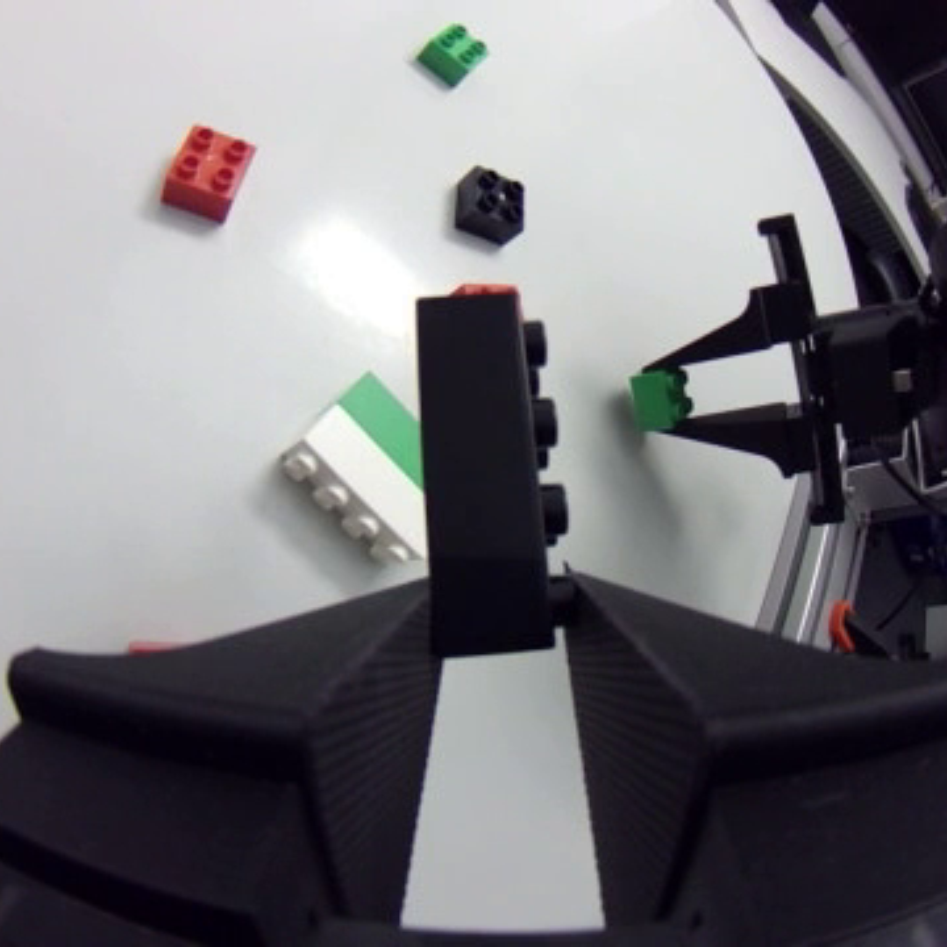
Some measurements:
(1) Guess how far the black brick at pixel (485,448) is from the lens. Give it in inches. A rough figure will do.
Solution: Depth: 4 in.
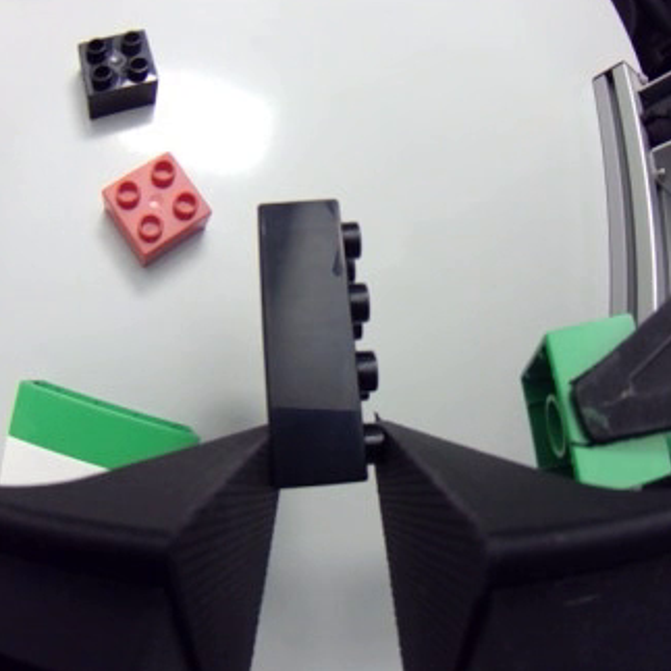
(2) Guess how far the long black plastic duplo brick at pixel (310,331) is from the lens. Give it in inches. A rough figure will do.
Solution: Depth: 4 in.
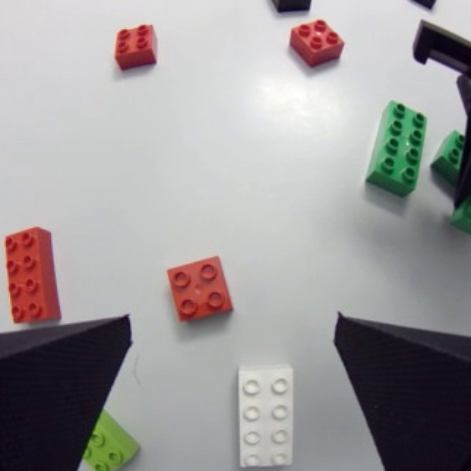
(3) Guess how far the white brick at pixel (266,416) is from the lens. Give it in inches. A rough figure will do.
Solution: Depth: 7 in.
